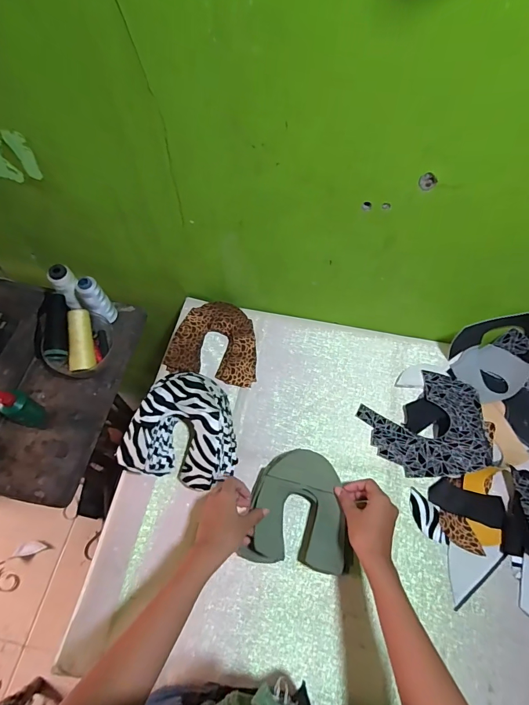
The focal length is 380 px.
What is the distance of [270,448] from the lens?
0.656 metres

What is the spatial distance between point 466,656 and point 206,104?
2.555ft

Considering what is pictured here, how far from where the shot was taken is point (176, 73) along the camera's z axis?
1.330 feet

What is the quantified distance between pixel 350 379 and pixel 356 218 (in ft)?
0.975

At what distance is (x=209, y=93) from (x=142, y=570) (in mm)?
632

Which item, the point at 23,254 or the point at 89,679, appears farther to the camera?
the point at 23,254

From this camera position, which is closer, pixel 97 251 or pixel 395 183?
pixel 395 183

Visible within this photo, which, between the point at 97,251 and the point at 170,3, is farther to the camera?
the point at 97,251

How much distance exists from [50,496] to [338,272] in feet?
1.934

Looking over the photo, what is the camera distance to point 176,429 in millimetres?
655

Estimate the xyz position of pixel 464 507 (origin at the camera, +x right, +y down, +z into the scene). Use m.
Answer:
(0.316, 0.245, 0.609)

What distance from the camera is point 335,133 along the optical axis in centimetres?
43.6

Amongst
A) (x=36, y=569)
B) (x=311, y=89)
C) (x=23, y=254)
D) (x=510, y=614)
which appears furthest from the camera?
(x=36, y=569)

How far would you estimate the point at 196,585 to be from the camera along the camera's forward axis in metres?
0.432

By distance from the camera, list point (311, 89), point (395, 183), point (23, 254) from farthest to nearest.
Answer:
point (23, 254) > point (395, 183) > point (311, 89)

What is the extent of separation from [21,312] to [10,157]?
0.981ft

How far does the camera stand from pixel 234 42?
37.2 cm

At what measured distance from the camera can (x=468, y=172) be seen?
0.432 metres

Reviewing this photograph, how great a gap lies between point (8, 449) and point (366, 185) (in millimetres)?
690

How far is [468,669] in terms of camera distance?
521 mm

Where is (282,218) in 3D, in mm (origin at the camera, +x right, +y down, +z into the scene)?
(26, -196, 565)

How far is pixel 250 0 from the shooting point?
34.2 centimetres

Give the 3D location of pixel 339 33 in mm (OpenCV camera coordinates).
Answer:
(70, -298, 359)
